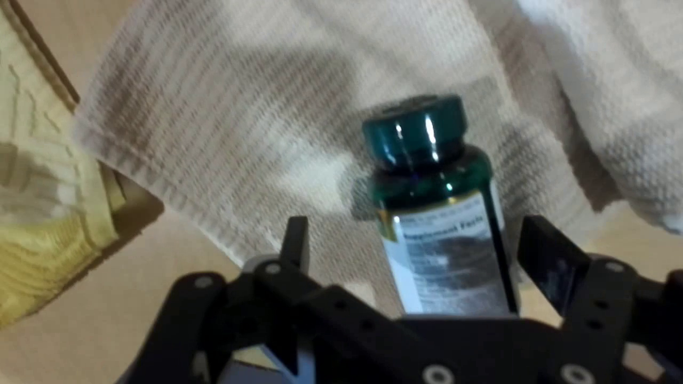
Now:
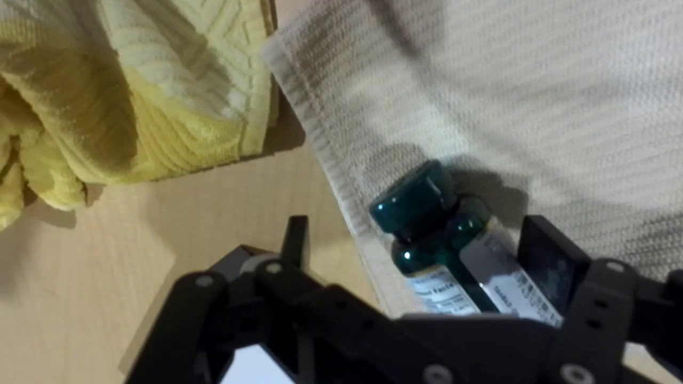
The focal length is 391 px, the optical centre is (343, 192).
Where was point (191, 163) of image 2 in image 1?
[52, 279]
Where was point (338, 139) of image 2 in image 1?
[193, 190]
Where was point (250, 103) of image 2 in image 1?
[82, 192]
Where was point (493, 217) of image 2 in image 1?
moved
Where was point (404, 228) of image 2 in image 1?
moved
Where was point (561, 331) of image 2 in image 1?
on the gripper
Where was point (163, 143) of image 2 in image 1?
[10, 271]
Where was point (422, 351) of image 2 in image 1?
on the gripper
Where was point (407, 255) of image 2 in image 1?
moved
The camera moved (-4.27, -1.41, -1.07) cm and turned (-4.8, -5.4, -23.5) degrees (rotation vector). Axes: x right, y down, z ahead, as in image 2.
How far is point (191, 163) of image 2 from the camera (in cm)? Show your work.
In image 1: (52, 279)
Lens distortion: small
Corrected for the turn = (52, 279) rotated by (4.8, 5.4, 23.5) degrees = (102, 134)
Parallax in x = 102 - 191 = -89 px
Pixels from centre = 102 - 343 = -241 px
Depth = (focal length * move right - pixels from centre * move ahead) / parallax = (391 * (-4.27) - (-241) * (-1.07)) / (-89) = (-1669.57 - 257.87) / (-89) = -1927.44 / (-89) = 21.7 cm
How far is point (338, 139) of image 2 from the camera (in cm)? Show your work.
In image 1: (193, 190)
Lens distortion: small
Corrected for the turn = (193, 190) rotated by (4.8, 5.4, 23.5) degrees = (251, 107)
Parallax in x = 251 - 338 = -87 px
Pixels from centre = 251 - 343 = -92 px
Depth = (focal length * move right - pixels from centre * move ahead) / parallax = (391 * (-4.27) - (-92) * (-1.07)) / (-87) = (-1669.57 - 98.44) / (-87) = -1768.01 / (-87) = 20.3 cm
